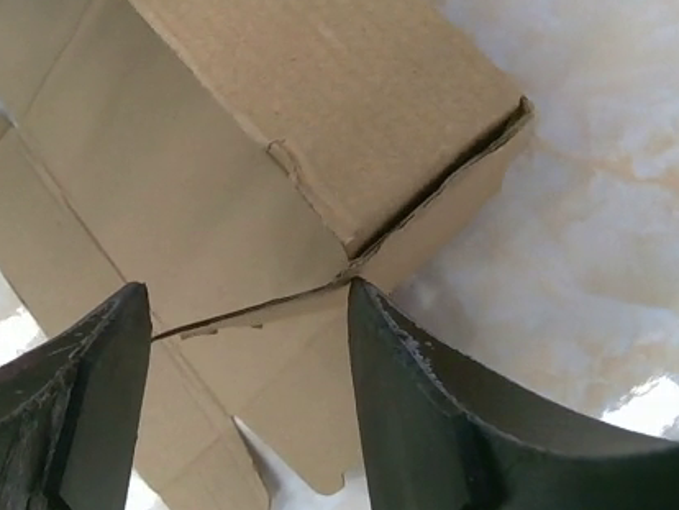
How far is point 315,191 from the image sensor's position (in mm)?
134

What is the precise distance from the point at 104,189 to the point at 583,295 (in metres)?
0.20

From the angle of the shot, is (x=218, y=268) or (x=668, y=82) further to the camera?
(x=218, y=268)

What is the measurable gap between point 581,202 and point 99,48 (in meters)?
0.21

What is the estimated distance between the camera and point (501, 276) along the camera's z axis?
236 millimetres

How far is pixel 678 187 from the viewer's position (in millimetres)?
221

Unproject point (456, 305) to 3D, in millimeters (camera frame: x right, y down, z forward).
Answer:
(42, 18, 240)

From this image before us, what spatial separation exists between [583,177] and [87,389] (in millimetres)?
189

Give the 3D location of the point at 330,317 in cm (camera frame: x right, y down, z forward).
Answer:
(-0.4, 2.3, 24.9)

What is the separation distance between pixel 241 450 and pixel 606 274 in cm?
14.9

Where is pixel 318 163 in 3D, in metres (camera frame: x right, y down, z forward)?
(-0.005, -0.019, 0.135)

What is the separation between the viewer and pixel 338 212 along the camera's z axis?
13.3cm

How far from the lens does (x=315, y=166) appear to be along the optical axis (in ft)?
0.44

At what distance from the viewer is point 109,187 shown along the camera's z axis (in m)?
0.27

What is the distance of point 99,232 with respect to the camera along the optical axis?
27.5 centimetres

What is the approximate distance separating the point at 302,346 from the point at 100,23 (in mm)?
170

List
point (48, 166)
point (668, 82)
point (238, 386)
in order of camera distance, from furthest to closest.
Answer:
point (48, 166) > point (238, 386) > point (668, 82)

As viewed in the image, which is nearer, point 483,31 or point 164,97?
point 483,31

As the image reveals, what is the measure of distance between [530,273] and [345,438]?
90 millimetres

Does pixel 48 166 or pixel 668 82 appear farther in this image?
pixel 48 166

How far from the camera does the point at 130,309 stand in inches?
4.83

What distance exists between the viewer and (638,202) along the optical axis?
0.736 feet

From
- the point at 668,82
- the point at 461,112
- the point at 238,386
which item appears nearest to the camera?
the point at 461,112
